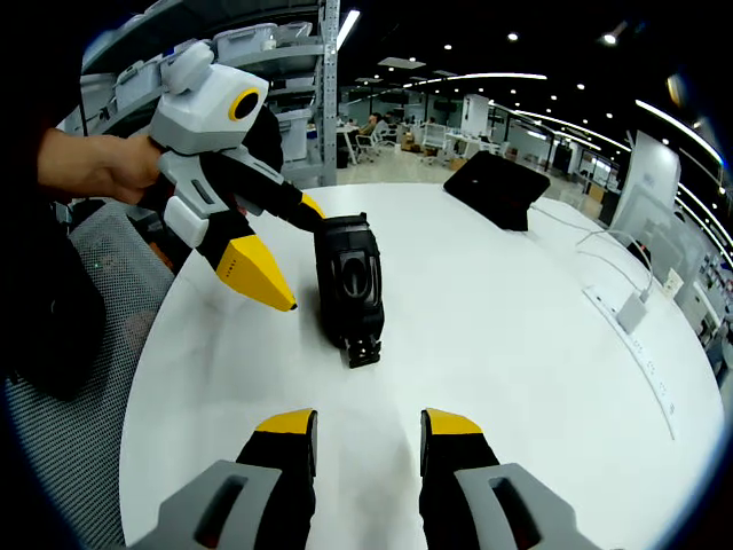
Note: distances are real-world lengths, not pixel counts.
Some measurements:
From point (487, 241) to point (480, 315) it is 17.7 centimeters.
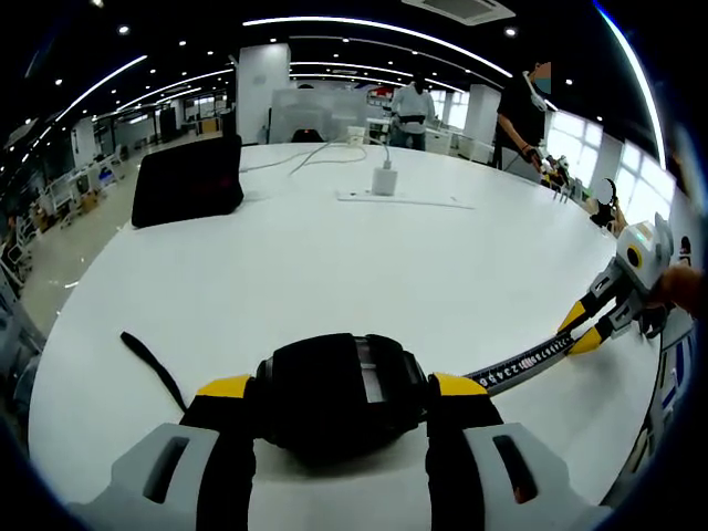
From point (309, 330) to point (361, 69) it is 710.7 centimeters.
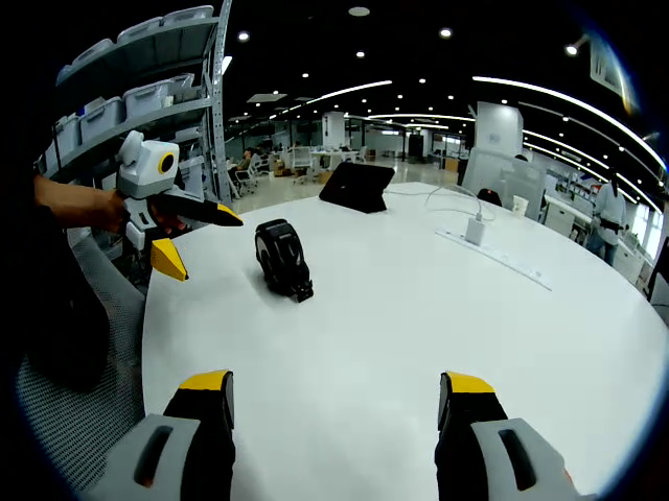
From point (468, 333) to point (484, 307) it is 6.4 centimeters.
